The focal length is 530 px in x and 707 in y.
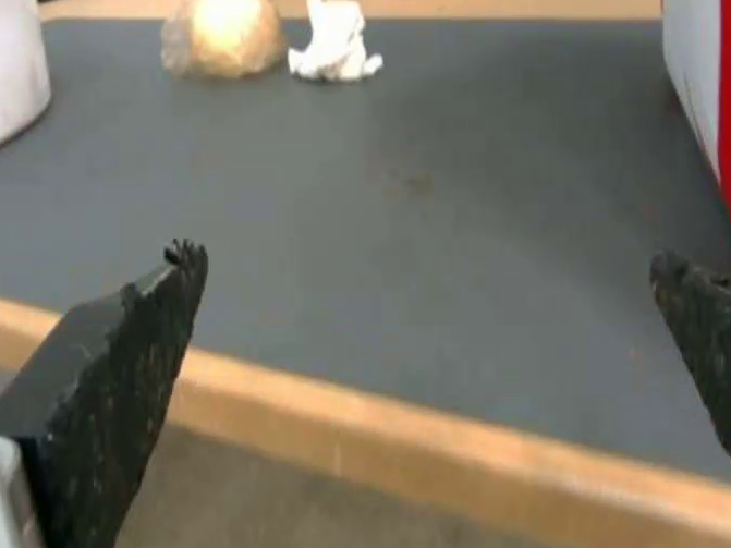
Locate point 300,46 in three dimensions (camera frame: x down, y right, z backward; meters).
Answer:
(-0.157, -0.060, -0.486)

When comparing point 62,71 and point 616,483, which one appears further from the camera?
point 62,71

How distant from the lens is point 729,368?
93 millimetres

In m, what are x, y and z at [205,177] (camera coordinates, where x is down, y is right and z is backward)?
(-0.044, -0.097, -0.324)

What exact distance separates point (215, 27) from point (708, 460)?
39.7 centimetres

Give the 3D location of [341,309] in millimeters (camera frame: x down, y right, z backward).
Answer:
(11, -10, -227)

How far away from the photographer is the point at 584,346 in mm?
195

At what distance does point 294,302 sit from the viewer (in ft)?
0.77

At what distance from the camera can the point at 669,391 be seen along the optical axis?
176mm

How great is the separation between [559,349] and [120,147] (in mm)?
305

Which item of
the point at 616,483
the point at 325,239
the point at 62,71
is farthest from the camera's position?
the point at 62,71

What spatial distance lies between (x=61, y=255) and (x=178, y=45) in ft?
0.72

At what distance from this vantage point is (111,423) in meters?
0.09

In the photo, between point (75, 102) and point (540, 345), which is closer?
point (540, 345)

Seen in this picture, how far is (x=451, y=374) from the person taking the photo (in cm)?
19.5

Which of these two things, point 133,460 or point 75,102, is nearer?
point 133,460

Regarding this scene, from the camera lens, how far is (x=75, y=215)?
1.005ft

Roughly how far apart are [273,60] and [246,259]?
0.729ft

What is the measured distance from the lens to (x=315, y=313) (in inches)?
8.93

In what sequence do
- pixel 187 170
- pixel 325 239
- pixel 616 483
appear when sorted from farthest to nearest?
pixel 187 170 > pixel 325 239 > pixel 616 483

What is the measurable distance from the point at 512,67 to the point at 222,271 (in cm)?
25.6

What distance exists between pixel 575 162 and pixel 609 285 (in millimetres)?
89

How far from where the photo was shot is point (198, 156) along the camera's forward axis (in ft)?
1.13
